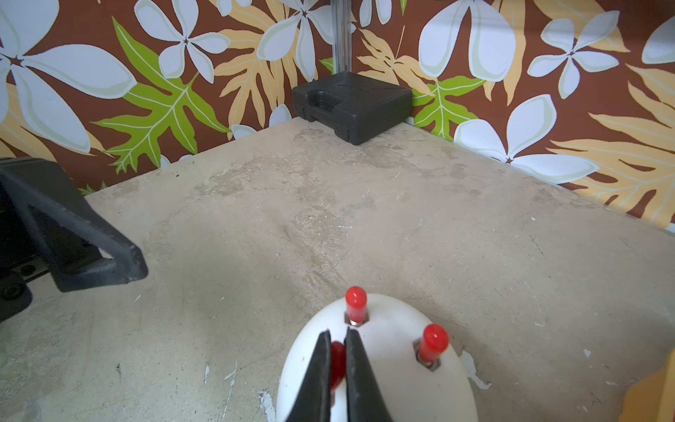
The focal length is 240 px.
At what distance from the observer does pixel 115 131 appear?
1.474 feet

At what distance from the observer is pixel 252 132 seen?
620 millimetres

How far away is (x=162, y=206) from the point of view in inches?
15.47

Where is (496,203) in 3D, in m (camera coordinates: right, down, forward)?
(0.240, -0.009, 0.354)

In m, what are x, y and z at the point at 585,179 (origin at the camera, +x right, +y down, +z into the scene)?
(0.397, -0.046, 0.376)

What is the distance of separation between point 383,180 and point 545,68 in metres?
0.286

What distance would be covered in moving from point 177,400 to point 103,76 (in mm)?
493

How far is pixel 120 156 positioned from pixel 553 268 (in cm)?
73.1

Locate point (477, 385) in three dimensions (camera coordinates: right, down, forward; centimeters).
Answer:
(12.1, 14.0, 20.2)

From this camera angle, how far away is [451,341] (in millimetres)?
227

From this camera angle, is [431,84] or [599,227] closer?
[599,227]

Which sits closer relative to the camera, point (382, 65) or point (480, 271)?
point (480, 271)

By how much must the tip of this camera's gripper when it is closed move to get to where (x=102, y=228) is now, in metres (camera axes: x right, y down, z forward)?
(-0.102, -0.043, 0.007)

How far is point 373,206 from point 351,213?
0.037 meters

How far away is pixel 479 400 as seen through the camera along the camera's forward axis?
196 millimetres

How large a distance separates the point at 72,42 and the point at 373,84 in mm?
535

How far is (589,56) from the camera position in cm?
32.0

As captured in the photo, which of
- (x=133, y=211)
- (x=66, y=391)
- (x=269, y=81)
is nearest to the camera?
(x=66, y=391)

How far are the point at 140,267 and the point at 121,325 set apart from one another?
23.3cm

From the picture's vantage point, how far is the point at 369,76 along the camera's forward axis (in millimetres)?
632

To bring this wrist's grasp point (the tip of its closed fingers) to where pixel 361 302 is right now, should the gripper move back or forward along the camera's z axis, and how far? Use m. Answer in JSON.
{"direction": "forward", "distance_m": 0.022}

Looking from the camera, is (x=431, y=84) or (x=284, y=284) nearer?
(x=284, y=284)

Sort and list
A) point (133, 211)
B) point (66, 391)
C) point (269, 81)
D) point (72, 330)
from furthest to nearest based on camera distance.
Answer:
1. point (269, 81)
2. point (133, 211)
3. point (72, 330)
4. point (66, 391)

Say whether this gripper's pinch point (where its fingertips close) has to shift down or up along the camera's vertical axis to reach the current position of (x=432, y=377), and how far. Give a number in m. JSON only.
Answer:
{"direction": "down", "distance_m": 0.023}

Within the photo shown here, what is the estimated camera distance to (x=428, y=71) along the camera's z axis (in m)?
0.503

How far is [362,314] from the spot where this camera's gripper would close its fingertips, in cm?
2.9

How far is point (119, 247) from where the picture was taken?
0.331ft
